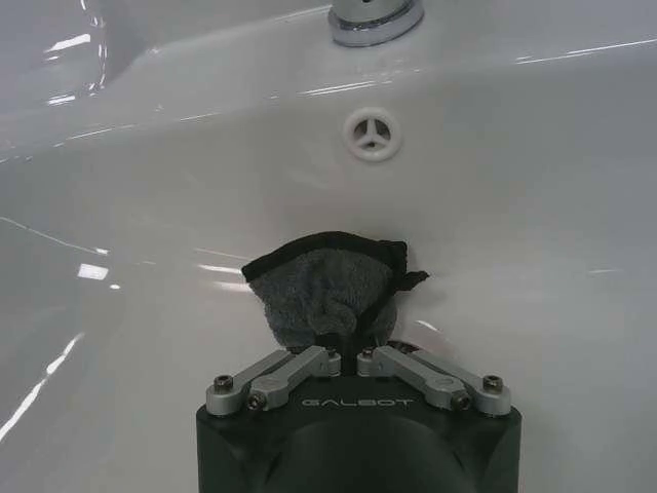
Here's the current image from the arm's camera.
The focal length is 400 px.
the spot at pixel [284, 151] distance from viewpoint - 223 mm
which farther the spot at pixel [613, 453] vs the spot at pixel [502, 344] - The spot at pixel [502, 344]
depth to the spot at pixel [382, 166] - 212 mm
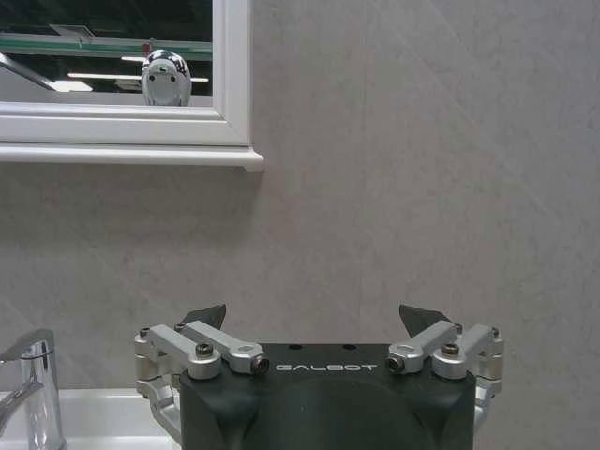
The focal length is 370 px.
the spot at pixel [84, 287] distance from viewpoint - 589 mm
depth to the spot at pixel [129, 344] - 610 mm
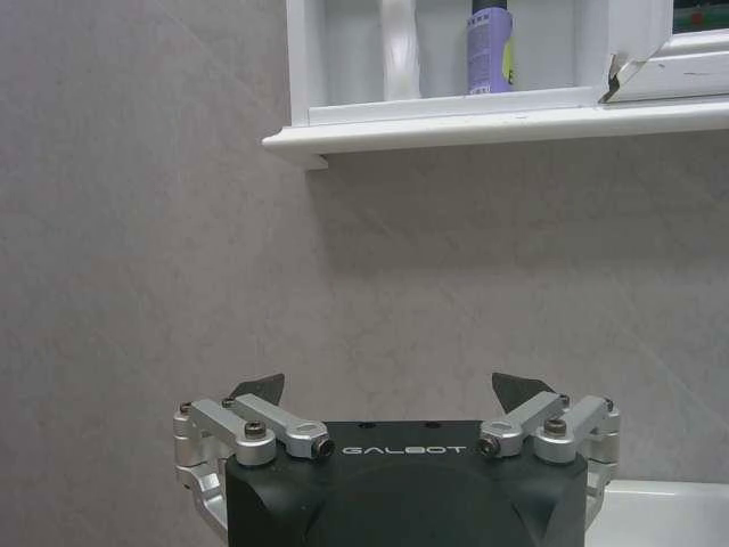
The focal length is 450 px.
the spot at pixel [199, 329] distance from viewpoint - 571 mm
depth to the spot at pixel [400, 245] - 517 mm
